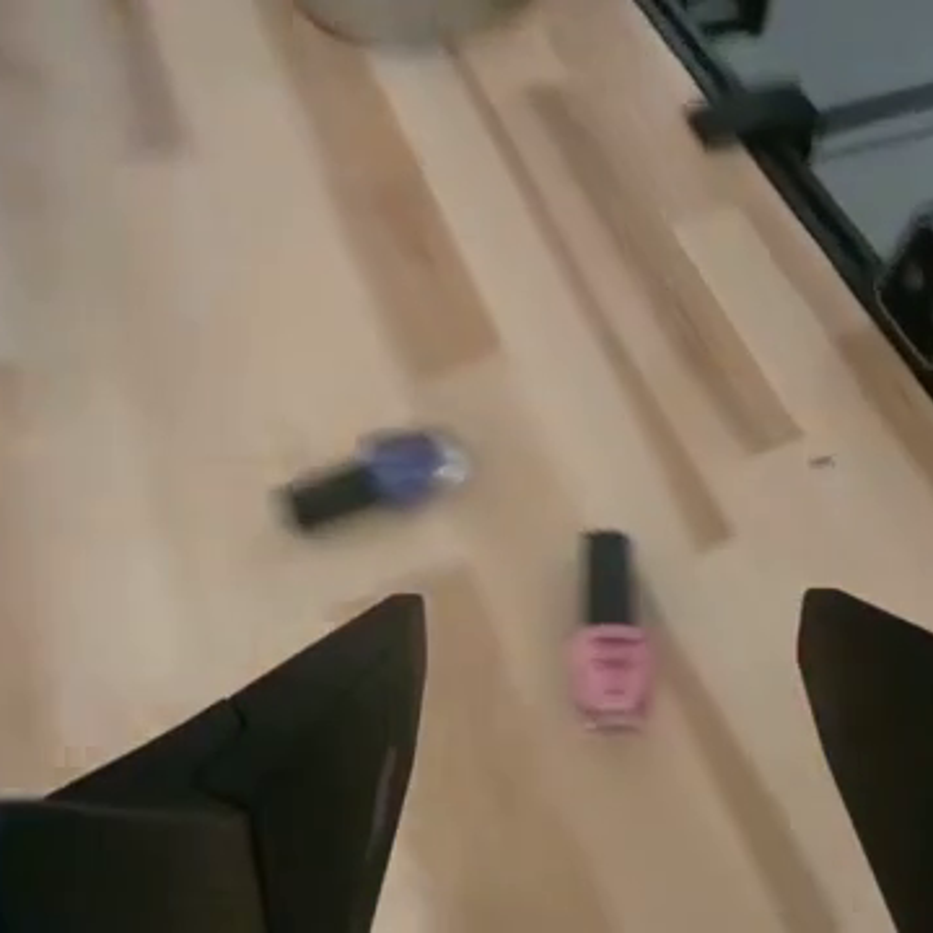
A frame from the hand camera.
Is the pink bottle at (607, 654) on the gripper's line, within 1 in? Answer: no
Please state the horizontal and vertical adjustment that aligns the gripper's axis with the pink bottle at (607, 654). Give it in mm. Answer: right by 8 mm and down by 87 mm
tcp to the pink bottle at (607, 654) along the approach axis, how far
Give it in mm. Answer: 131 mm
